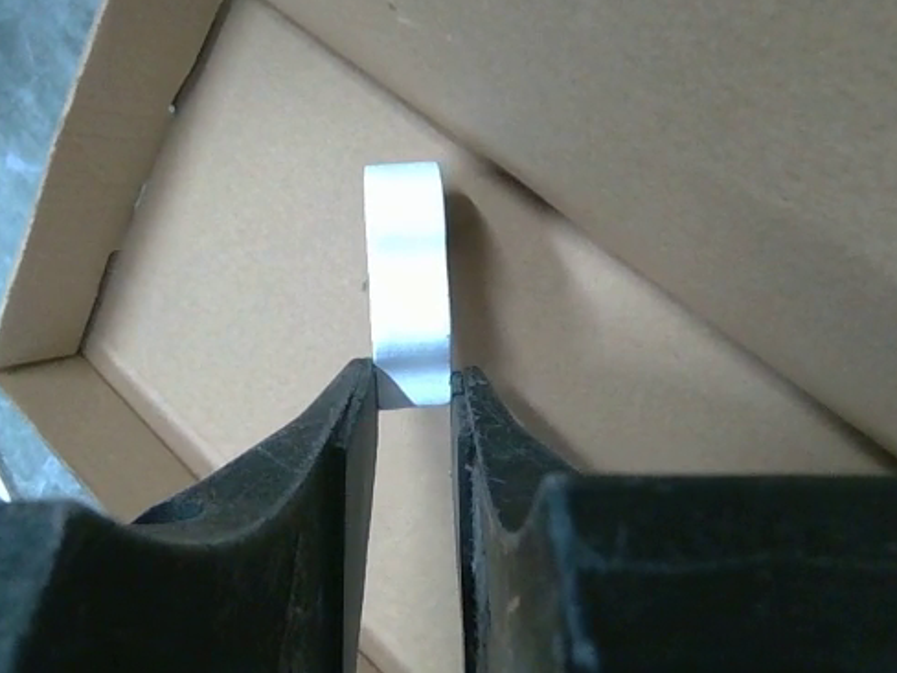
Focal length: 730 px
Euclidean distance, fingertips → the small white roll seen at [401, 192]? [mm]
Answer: 37 mm.
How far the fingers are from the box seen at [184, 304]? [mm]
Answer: 101 mm.
